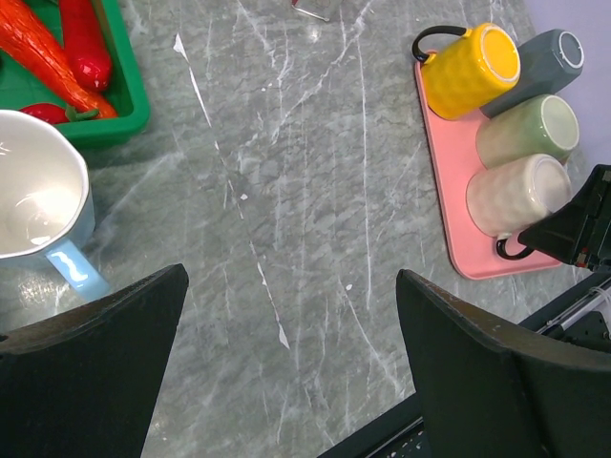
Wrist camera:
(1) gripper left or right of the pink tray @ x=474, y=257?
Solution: Left
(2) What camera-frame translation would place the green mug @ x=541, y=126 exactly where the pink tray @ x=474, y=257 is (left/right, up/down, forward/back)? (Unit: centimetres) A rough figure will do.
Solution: Left: 6 cm / down: 16 cm / forward: 4 cm
